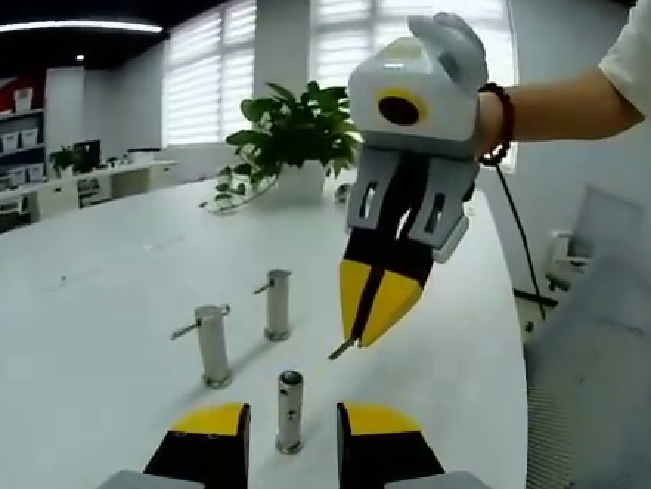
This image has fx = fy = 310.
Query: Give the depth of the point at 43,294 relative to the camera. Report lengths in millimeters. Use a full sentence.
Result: The range from the camera to the point at 43,294 is 297 millimetres.
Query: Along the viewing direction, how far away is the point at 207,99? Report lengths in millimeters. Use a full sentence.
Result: The distance between the lens and the point at 207,99 is 3226 millimetres.
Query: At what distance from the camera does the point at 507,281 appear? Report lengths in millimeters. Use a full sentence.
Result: Looking through the camera, the point at 507,281 is about 452 millimetres away.
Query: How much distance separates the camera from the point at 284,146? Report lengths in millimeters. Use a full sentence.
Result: From the lens, the point at 284,146 is about 798 millimetres away.
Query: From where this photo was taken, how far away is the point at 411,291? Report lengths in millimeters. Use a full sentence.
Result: The distance from the camera to the point at 411,291 comes out to 165 millimetres.
